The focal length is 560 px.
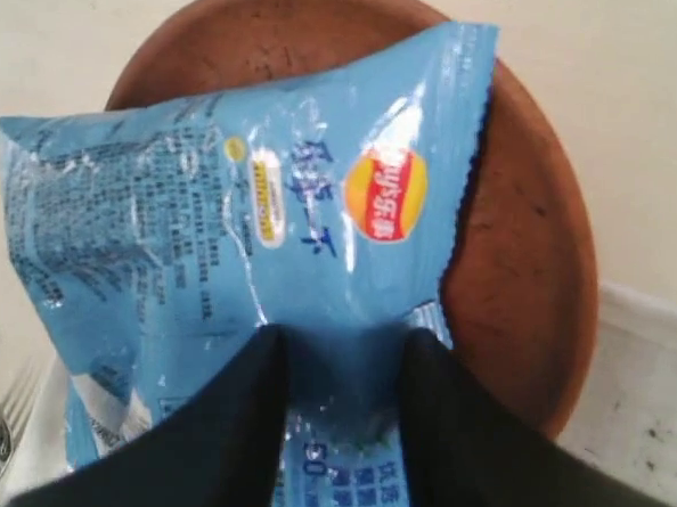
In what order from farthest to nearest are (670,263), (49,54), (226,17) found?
(49,54), (670,263), (226,17)

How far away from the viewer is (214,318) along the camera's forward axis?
13.0 cm

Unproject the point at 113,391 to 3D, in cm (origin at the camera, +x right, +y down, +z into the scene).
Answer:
(-6.3, 3.9, 15.9)

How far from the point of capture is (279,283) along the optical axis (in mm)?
126

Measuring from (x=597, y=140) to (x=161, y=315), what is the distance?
0.570 feet

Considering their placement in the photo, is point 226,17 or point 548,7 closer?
point 226,17

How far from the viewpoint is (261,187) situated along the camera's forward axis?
124 millimetres

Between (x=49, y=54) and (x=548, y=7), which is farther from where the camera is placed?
(x=49, y=54)

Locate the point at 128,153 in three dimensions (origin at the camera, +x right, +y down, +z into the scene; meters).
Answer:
(-0.051, -0.024, 0.135)

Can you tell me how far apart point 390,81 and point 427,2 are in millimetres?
149

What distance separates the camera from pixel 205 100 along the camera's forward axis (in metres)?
0.13

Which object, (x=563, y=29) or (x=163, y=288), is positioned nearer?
(x=163, y=288)

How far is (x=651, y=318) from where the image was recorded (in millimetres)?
207

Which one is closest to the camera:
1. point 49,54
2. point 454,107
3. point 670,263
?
point 454,107

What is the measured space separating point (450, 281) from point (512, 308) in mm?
16

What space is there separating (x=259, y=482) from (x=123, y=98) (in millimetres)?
122

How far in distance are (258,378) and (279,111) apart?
0.06 meters

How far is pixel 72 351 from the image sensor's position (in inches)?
6.20

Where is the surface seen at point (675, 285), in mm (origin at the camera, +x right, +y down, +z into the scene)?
(120, 11, 205)

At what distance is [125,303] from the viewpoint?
0.14 metres

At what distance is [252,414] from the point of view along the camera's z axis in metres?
0.08

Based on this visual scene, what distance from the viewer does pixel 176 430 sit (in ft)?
0.25
